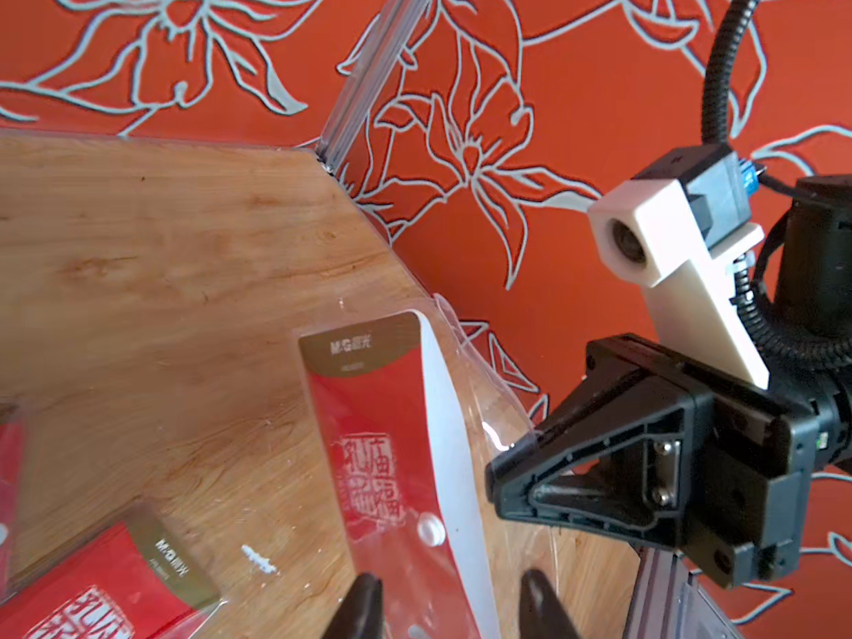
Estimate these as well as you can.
Question: Exercise: find the lateral displacement from the fingertips to the red card at (382, 393). Measure in centimeters.
Answer: 2.5 cm to the left.

Question: How far forward along the gripper's axis does the red card at (382, 393) sit relative to the gripper's fingertips (centimeters)?
Answer: Close to 8.3 cm.

